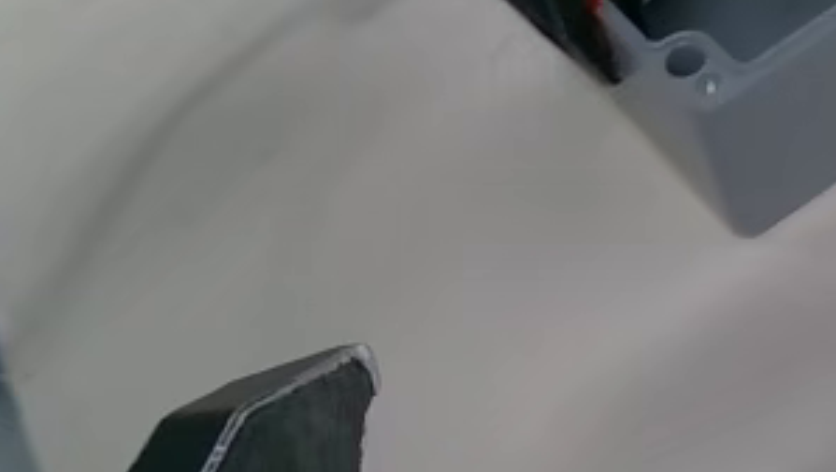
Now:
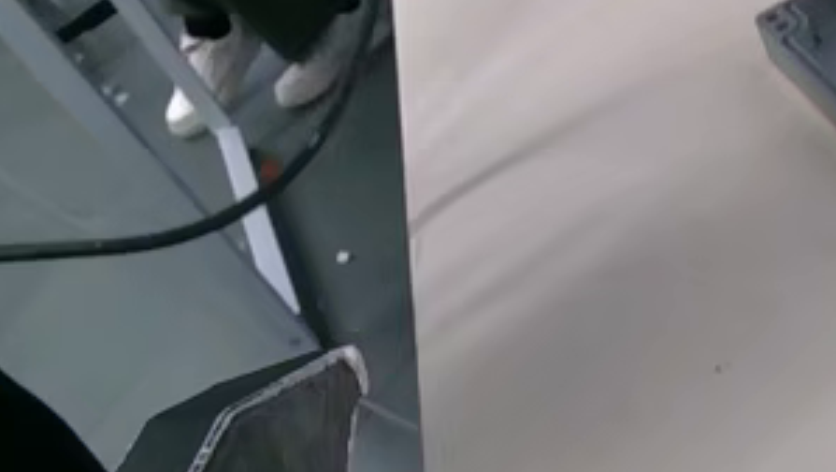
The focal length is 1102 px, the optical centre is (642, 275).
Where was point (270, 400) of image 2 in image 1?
on the gripper
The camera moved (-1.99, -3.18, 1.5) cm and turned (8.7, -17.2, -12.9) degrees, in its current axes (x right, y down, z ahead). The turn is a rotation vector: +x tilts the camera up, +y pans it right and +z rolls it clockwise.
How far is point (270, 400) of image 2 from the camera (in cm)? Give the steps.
In image 1: it moves with the camera, so can't triangulate
Estimated depth: about 8.7 cm
